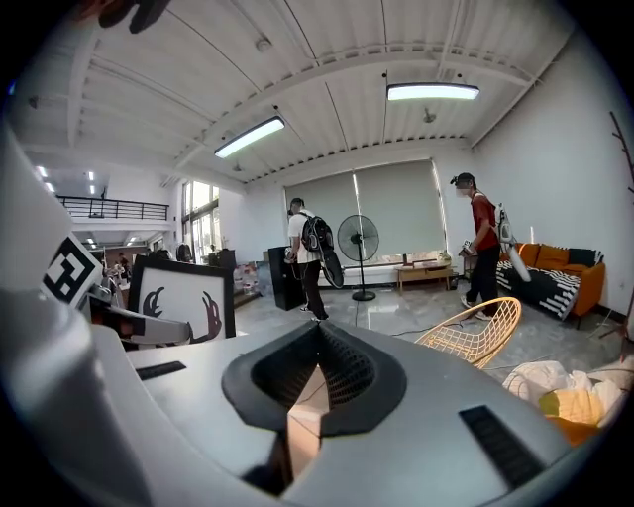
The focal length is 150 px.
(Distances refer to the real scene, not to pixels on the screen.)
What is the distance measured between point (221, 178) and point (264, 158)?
127.2cm

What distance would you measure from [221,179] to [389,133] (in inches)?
150.43

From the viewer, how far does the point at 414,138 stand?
230.2cm

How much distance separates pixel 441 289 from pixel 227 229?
5.530m

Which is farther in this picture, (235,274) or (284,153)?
(235,274)

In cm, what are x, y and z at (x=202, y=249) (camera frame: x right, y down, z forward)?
(-447.1, 5.3, 497.6)

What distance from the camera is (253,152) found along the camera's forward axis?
250.5 cm

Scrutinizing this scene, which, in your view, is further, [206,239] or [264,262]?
[206,239]

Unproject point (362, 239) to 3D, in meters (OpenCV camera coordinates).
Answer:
(0.749, -0.147, 2.492)

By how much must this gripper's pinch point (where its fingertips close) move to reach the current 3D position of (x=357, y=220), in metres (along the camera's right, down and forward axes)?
(0.661, -0.513, 2.341)

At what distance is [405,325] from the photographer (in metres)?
1.430

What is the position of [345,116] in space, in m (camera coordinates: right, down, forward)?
(0.417, -2.021, 1.851)

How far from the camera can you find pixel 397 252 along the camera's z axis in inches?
112.52

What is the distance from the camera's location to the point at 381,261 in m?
3.038

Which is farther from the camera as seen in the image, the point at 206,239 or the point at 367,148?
the point at 206,239

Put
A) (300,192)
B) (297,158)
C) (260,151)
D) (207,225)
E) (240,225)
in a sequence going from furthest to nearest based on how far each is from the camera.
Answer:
(207,225) → (240,225) → (300,192) → (297,158) → (260,151)

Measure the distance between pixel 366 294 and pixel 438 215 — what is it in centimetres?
216.4

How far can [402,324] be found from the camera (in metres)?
1.463

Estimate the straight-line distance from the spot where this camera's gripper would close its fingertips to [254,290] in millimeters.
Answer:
3560

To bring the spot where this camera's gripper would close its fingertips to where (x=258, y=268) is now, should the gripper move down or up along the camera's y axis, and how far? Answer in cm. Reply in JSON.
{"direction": "down", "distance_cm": 42.3}

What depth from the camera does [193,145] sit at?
169.3 centimetres

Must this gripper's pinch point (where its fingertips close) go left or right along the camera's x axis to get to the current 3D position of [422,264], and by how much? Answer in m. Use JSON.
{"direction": "right", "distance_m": 1.834}

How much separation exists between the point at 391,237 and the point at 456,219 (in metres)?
1.366

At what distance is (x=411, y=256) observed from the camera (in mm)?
2791

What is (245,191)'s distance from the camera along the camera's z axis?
3.899 meters

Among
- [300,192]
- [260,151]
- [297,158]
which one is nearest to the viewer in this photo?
[260,151]

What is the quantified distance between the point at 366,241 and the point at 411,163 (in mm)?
2044
